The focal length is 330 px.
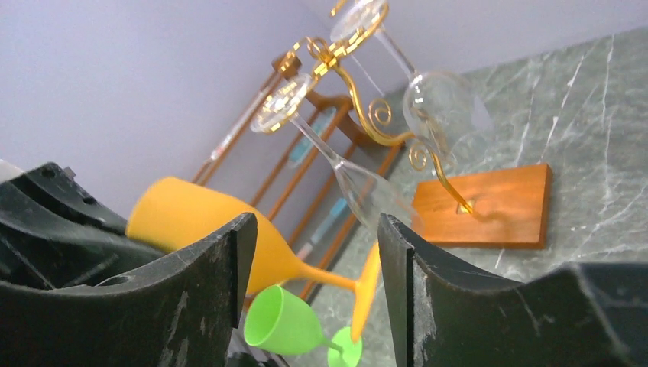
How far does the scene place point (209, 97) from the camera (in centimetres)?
74.1

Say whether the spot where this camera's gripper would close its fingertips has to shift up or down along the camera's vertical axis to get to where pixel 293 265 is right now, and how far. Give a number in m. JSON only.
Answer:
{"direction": "down", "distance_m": 0.041}

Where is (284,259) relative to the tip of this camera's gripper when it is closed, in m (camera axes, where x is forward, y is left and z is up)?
(0.084, 0.026, -0.036)

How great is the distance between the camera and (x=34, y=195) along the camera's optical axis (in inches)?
8.52

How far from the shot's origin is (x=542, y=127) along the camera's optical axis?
50.4 centimetres

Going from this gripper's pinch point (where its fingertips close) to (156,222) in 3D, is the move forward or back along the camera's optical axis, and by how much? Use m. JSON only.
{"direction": "forward", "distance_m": 0.057}

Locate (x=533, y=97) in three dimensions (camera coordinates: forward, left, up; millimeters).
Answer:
(551, -342, 142)

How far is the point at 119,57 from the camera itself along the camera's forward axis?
2.132 ft

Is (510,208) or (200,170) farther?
(200,170)

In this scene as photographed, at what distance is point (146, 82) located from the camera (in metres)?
0.676

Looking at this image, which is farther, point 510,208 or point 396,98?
point 396,98

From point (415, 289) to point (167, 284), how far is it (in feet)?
0.205

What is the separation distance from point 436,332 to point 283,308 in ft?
1.278

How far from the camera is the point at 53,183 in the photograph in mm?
223

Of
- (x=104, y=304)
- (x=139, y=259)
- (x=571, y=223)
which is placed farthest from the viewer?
(x=571, y=223)

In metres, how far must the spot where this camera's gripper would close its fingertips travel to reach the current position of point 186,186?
0.119

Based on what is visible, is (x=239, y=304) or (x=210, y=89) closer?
(x=239, y=304)

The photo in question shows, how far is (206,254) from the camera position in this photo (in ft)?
0.315

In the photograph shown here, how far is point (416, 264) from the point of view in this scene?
8.9cm

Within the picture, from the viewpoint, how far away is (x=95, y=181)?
641mm

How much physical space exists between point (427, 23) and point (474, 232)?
0.462 metres

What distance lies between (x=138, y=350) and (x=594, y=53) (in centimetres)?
67.9

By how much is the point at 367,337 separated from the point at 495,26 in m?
0.596

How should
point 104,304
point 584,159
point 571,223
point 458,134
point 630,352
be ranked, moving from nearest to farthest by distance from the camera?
point 630,352 < point 104,304 < point 458,134 < point 571,223 < point 584,159

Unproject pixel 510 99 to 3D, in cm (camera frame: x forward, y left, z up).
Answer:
(58.6, -32.2, 14.8)

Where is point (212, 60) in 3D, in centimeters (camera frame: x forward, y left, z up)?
(74.0, 26.4, 27.1)

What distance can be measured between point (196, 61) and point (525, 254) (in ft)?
2.345
